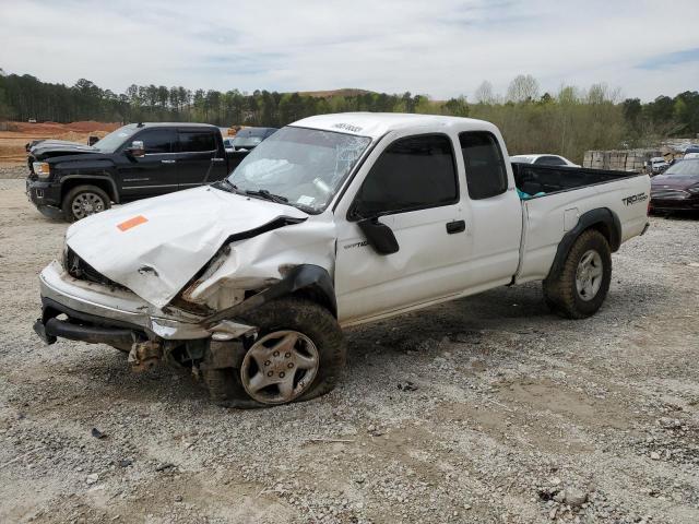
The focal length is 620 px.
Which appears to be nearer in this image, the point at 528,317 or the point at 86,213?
the point at 528,317

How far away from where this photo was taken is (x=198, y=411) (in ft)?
13.0

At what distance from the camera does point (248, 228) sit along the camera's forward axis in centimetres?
374

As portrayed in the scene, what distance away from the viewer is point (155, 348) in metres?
3.64

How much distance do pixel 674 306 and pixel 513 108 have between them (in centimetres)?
4067

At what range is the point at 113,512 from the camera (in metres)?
2.95

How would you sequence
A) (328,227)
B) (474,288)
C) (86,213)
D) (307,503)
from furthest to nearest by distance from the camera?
(86,213) → (474,288) → (328,227) → (307,503)

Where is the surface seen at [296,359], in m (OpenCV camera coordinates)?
(-0.34, 0.62, 3.96)

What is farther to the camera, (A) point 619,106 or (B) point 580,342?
(A) point 619,106

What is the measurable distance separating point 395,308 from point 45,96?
54726 mm

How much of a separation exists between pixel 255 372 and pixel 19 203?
13.0 metres

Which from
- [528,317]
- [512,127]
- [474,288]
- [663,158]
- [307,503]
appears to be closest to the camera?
[307,503]

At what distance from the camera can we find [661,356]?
16.9ft

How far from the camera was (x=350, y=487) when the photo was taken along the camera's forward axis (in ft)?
10.5

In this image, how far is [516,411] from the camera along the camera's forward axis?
4.09m

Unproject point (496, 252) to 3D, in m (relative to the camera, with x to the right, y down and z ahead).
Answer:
(1.21, -0.08, 5.11)

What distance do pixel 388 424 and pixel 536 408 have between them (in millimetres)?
1043

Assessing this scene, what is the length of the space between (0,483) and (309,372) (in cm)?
180

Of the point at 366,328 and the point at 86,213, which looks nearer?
the point at 366,328

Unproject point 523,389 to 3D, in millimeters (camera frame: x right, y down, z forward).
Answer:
(1251, 914, 4449)

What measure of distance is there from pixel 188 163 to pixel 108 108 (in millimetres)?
46170

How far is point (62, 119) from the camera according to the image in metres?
52.6

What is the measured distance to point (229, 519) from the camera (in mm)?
2930
